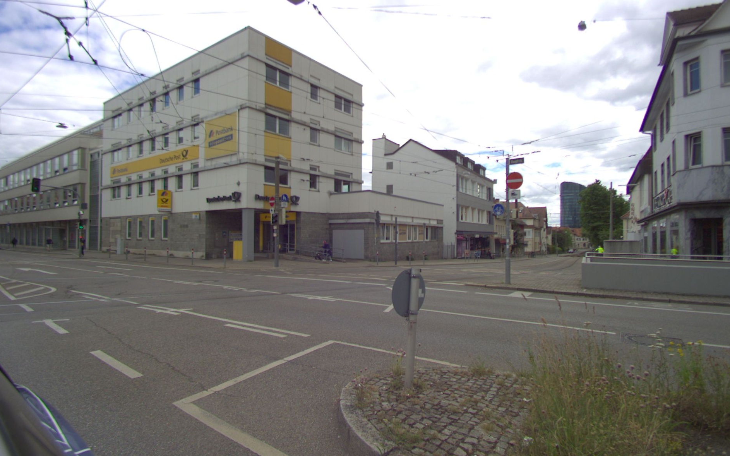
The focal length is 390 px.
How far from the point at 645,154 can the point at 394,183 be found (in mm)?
26806

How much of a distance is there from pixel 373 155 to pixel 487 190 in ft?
66.3

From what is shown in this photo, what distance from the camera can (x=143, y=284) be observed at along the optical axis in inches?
511

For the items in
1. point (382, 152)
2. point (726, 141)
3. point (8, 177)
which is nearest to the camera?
point (726, 141)

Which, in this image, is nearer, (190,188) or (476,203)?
(190,188)

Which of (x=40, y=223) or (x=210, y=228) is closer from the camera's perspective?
(x=210, y=228)

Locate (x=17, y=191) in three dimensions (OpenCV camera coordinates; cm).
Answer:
(-5484, -570, 5995)

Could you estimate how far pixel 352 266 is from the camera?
24.1m

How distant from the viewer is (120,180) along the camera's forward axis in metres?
36.9

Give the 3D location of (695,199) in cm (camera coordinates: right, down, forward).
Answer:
(1320, -112, 1568)

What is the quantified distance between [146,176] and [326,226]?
16.7 metres

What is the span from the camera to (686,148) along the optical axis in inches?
630

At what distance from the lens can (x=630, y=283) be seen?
1149cm

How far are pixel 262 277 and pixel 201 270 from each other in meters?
6.11

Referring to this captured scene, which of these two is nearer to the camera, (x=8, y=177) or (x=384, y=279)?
(x=384, y=279)

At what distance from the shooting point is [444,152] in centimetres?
5016

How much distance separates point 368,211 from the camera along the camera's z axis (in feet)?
94.7

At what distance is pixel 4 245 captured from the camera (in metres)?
68.4

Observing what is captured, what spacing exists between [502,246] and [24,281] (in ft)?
215

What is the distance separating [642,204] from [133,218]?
47674mm

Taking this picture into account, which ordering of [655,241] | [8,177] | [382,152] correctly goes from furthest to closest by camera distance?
[8,177] > [382,152] > [655,241]

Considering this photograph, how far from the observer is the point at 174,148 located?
3051cm

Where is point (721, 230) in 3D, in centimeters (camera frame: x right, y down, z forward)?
(1481, 11, 1633)
